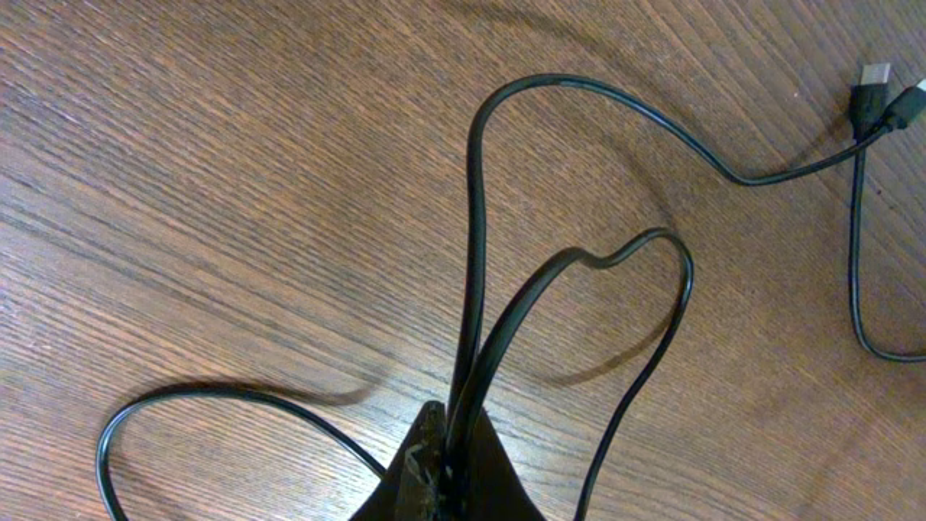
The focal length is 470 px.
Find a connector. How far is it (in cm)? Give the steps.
Location: (870, 93)
Edge pixels: (863, 137), (872, 64)
Apparent size = sqrt((872 - 863)**2 + (137 - 64)**2) = 74 px
Physical size ~ 2.9 cm
Distance from the camera = focal length * physical size / apparent size = 470 * 2.9 / 74 = 18.4 cm
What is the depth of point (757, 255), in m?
0.201
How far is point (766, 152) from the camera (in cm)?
18.8
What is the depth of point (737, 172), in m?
0.187
